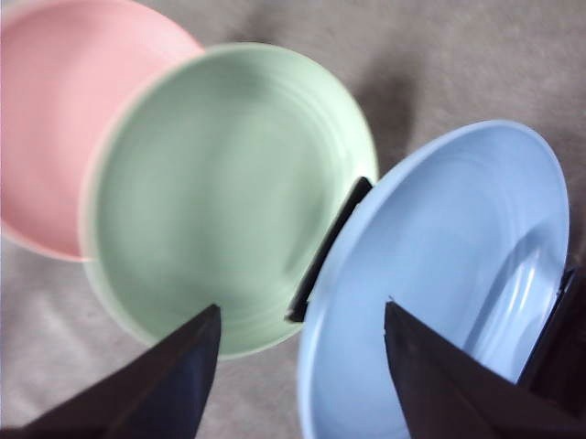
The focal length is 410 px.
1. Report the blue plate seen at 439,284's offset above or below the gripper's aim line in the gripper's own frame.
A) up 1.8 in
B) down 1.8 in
B)
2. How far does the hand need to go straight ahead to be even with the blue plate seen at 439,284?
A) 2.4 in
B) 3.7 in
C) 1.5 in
B)
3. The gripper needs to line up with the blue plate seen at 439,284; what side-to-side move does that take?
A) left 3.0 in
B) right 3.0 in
B)
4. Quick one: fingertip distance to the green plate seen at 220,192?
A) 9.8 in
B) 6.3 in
B)
